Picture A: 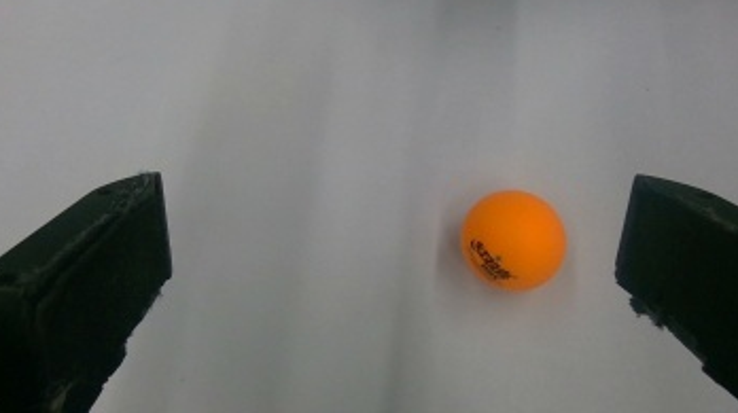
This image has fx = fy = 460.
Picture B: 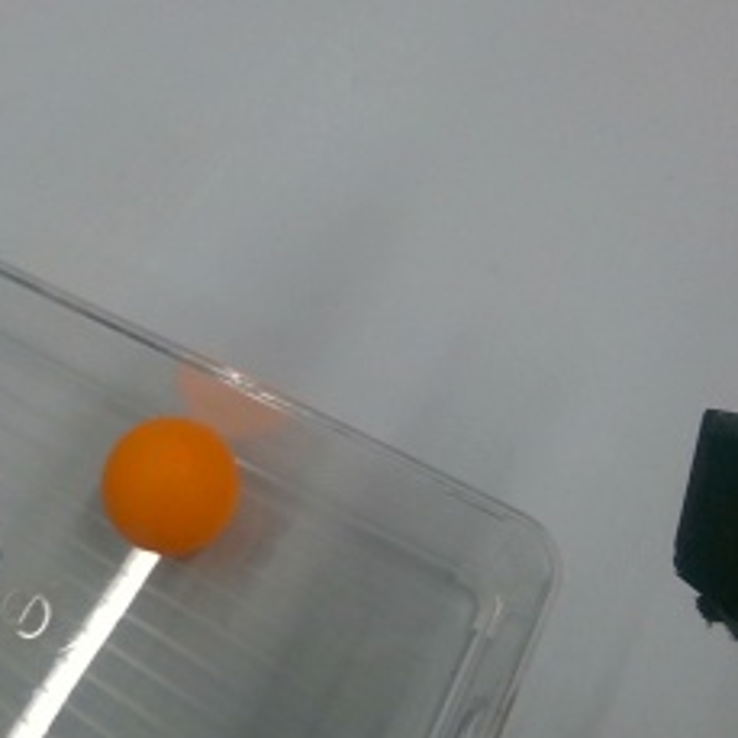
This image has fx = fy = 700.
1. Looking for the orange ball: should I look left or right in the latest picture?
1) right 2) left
2
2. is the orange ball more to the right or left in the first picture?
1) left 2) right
2
